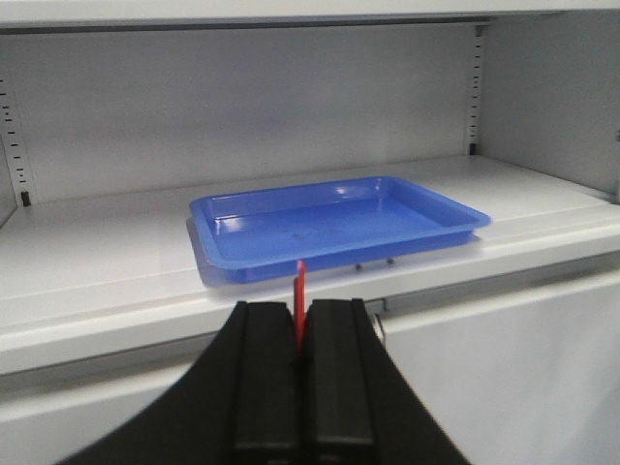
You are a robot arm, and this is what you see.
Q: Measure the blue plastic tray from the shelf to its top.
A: 0.037 metres.
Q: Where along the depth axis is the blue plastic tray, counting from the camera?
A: 0.604 metres.
